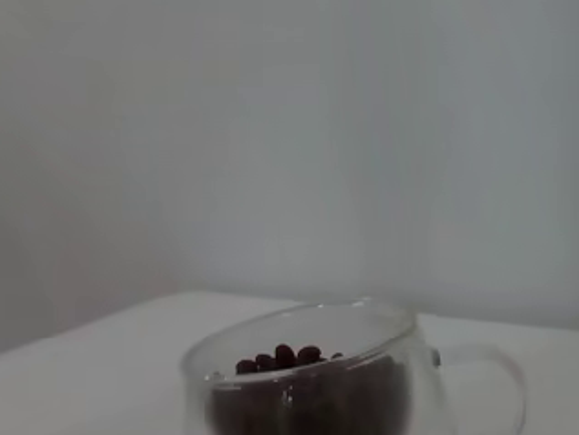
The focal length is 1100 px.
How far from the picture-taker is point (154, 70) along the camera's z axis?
28.78 inches

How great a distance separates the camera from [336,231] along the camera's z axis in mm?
663

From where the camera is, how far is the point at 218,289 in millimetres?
770

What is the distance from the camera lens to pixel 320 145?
2.127 ft

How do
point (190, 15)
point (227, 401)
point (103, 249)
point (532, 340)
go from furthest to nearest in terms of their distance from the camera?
1. point (103, 249)
2. point (190, 15)
3. point (532, 340)
4. point (227, 401)

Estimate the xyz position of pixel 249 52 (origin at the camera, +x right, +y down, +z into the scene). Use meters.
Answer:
(-0.024, -0.100, 0.665)

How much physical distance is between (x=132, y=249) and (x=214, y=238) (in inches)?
3.83

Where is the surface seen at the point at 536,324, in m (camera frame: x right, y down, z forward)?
(0.133, 0.058, 0.592)

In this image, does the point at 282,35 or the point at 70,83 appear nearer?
the point at 282,35

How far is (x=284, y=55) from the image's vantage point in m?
0.645

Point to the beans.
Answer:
(285, 359)

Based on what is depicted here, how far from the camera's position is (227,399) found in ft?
1.300

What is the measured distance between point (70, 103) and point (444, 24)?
13.58 inches

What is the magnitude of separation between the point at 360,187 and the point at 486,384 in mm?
167

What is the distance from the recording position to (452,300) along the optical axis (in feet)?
2.042

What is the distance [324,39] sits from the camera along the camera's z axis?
61.9 centimetres

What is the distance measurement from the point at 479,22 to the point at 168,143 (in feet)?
0.872

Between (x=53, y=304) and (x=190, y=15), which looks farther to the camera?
(x=53, y=304)
